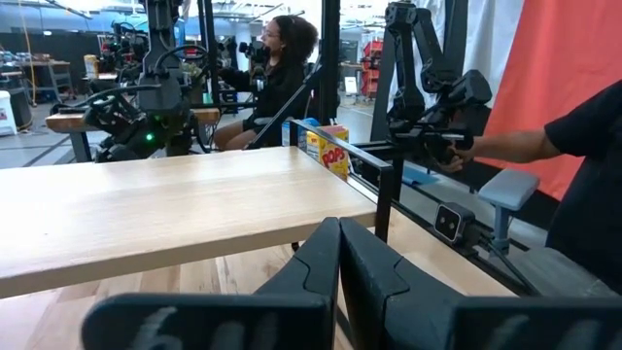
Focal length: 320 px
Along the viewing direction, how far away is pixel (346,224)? 99 mm
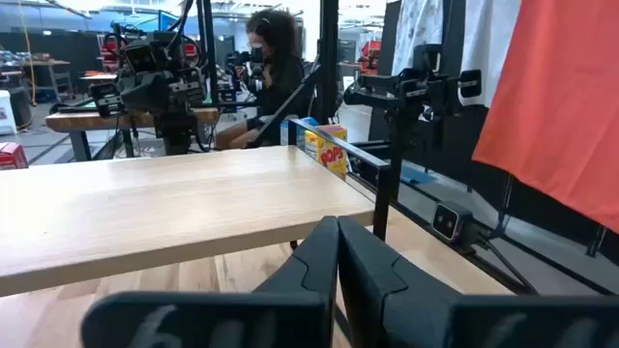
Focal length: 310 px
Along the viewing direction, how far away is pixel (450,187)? 2882 mm
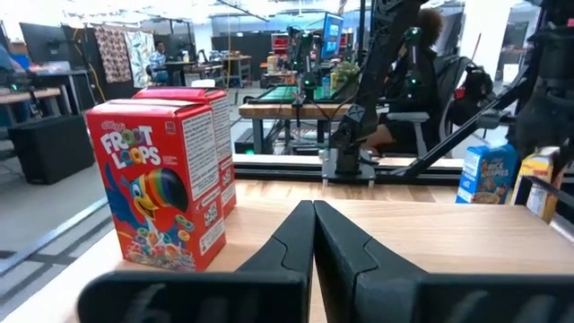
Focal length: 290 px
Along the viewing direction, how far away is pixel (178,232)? 203 mm
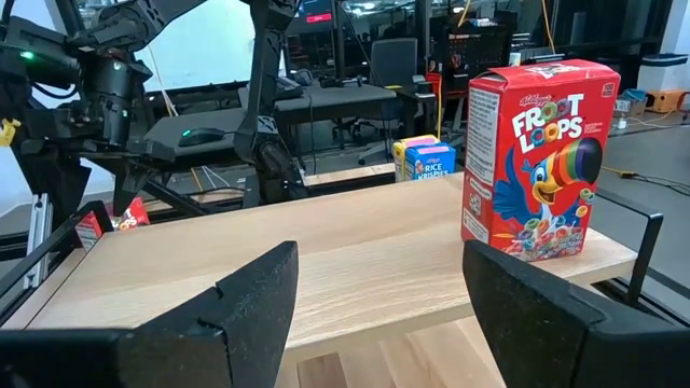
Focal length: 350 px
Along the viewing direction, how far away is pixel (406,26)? 3327 mm
